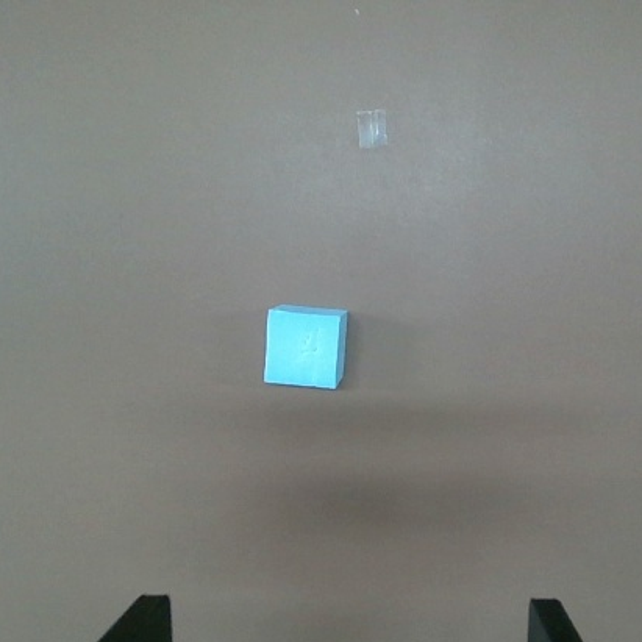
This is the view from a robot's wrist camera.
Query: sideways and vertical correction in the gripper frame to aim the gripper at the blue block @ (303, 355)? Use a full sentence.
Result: Aligning the claw with the blue block @ (303, 355) in the gripper's frame takes 61 mm to the left and 54 mm up.
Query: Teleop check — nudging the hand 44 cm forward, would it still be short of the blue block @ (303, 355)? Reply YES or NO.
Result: NO
